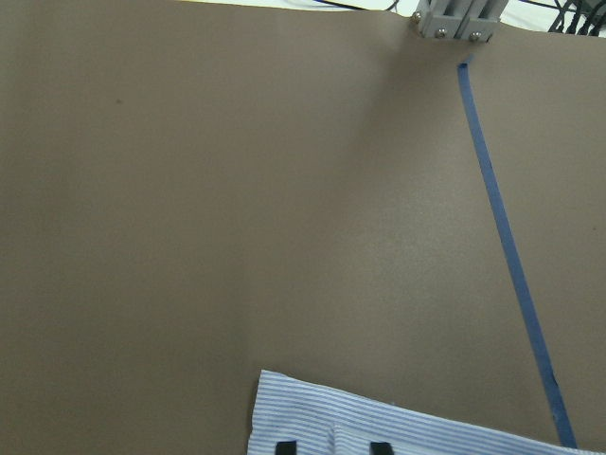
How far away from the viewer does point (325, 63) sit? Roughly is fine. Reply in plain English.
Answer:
37 centimetres or so.
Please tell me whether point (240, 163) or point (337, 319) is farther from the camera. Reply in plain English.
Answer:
My answer is point (240, 163).
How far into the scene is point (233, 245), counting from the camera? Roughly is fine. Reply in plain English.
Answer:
Its depth is about 28 centimetres.
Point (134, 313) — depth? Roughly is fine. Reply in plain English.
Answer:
Its depth is about 26 centimetres.
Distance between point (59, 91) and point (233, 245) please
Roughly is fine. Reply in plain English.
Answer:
I'd say 18 centimetres.
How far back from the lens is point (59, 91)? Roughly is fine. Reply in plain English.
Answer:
32 centimetres or so.
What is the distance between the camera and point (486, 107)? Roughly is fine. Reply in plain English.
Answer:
37 centimetres, roughly.
